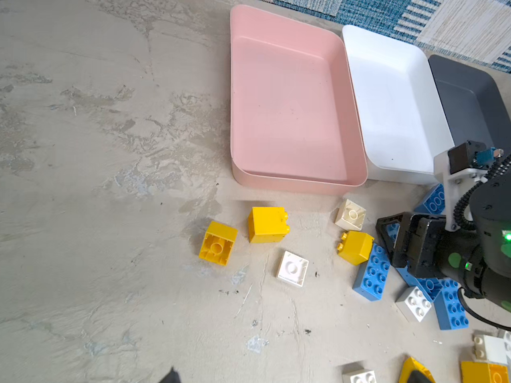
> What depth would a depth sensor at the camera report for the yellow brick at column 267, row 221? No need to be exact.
approximately 31cm
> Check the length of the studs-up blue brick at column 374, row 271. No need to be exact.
approximately 7cm
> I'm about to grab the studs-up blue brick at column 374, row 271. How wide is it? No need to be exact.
approximately 4cm
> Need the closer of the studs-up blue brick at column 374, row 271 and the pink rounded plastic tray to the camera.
the studs-up blue brick
